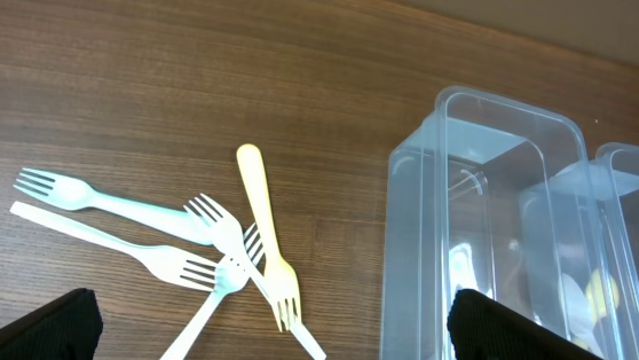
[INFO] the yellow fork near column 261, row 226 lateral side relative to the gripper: left
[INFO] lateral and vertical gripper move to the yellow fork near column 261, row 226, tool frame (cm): left by 1.3; down by 10.6
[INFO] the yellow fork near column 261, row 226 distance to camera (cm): 31.7
